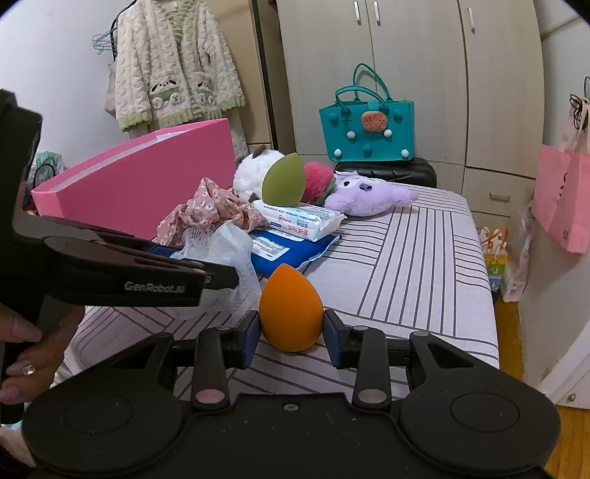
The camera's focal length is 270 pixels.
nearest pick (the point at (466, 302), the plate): can't see any plate
the point at (274, 73) depth estimate: 95.3 centimeters
the point at (233, 360) camera distance: 9.9 centimeters
dist the orange egg-shaped sponge at (290, 313) to the point at (201, 150): 30.5 centimeters
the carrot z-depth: not visible
